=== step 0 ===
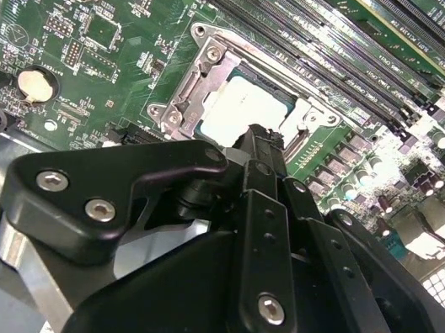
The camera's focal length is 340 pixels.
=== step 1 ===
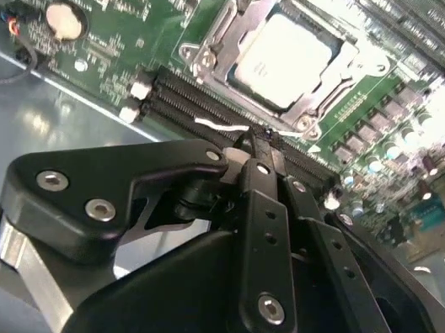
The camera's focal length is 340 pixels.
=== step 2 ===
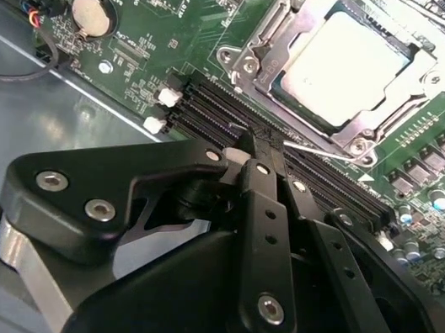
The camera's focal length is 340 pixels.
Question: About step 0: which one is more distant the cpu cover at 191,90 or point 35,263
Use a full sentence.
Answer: Of the two, the cpu cover at 191,90 and point 35,263, the farther is the cpu cover at 191,90.

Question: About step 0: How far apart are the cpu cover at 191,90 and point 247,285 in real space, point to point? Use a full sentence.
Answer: The cpu cover at 191,90 and point 247,285 sit about 0.147 m from each other.

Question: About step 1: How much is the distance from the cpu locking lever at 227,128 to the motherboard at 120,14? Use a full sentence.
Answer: The Euclidean distance from the cpu locking lever at 227,128 to the motherboard at 120,14 measures 0.092 m.

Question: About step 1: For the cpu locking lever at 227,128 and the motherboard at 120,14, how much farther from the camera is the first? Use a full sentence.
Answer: From the camera, the cpu locking lever at 227,128 is more distant than the motherboard at 120,14 by 0.035 m.

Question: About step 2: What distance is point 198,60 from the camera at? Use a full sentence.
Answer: The camera is separated from point 198,60 by 0.172 m.

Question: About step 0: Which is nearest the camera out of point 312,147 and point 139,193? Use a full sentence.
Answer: Of point 139,193 and point 312,147, the one nearer the lens is point 139,193.

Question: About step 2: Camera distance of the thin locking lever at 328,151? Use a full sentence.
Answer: From the lens, the thin locking lever at 328,151 is about 0.182 m away.

